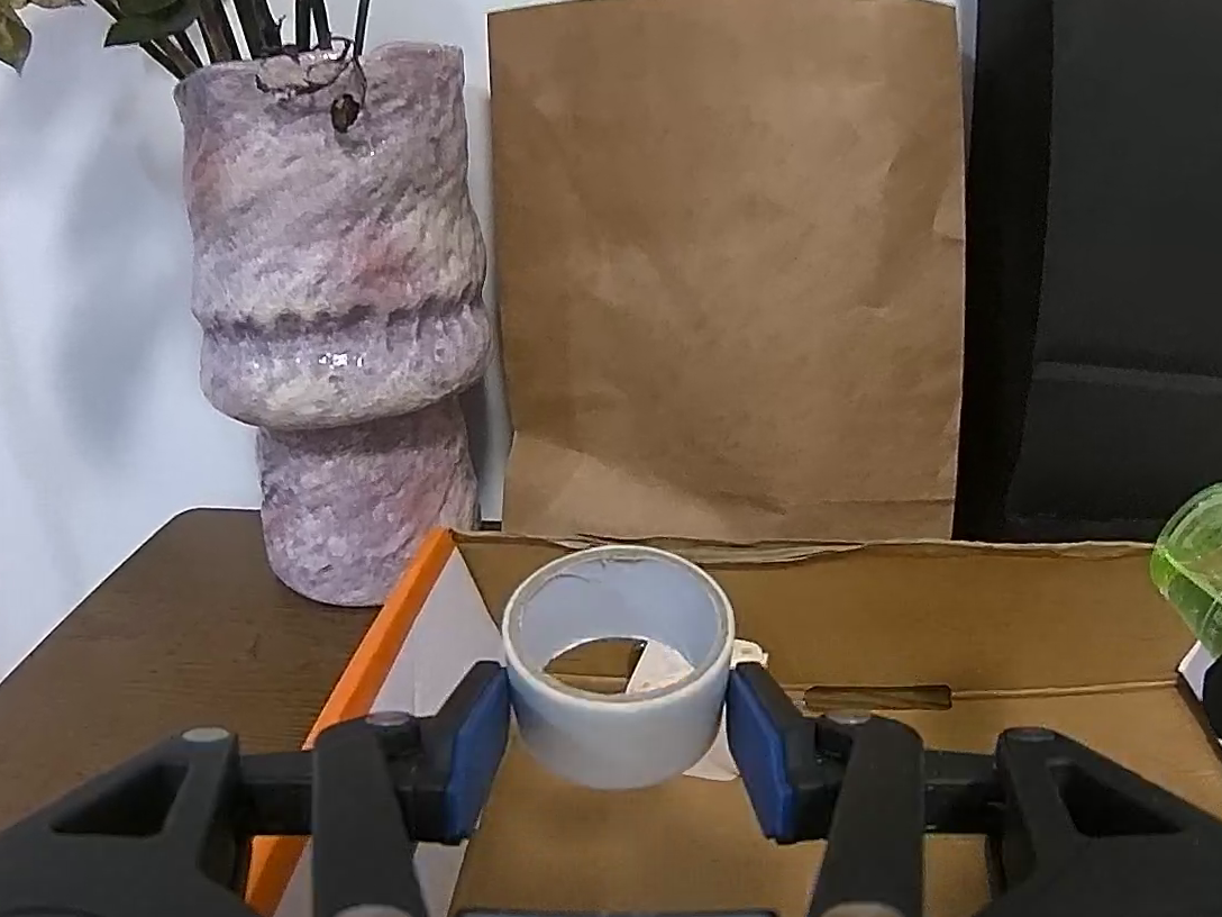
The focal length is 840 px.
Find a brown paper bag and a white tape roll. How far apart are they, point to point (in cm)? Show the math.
Brown paper bag: at (728, 179), depth ≈ 32.1 cm
White tape roll: at (610, 743), depth ≈ 13.5 cm
Difference in the image plane ≈ 17.0 cm
Depth difference = 32.1 - 13.5 = 18.6 cm
Distance = √(difference in the image plane² + depth difference²) = √(17.0² + 18.6²) = 25.2 cm
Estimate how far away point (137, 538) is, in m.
0.512
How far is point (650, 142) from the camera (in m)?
0.326
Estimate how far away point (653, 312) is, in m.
0.346
